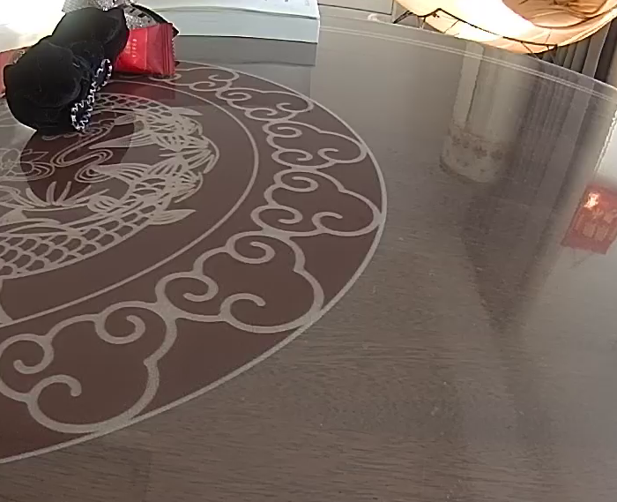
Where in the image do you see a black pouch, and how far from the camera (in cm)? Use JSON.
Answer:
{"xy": [68, 72], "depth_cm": 24.2}

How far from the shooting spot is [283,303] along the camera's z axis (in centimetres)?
17.1

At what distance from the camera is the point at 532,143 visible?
0.326m

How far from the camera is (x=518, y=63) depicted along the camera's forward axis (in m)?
0.512

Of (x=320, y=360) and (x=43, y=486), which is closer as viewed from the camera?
(x=43, y=486)

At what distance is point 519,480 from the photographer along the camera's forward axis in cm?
13.1

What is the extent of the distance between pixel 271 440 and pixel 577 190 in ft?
0.794

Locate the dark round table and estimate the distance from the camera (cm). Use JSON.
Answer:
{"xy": [469, 350], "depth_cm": 16.7}

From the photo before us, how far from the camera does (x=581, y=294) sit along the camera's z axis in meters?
0.205

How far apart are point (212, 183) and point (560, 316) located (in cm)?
14.7

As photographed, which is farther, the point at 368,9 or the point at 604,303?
the point at 368,9

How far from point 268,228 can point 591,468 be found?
5.40 inches

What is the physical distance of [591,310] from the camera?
0.650 feet

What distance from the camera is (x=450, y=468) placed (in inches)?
5.16

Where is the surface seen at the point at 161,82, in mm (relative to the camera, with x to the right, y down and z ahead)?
(-86, -110, 324)

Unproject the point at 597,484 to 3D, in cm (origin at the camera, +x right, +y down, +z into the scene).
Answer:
(8.8, 6.0, 13.3)

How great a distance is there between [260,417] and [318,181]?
0.127 meters

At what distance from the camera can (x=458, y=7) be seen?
5.618 feet

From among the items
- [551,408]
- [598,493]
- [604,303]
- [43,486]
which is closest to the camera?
[43,486]
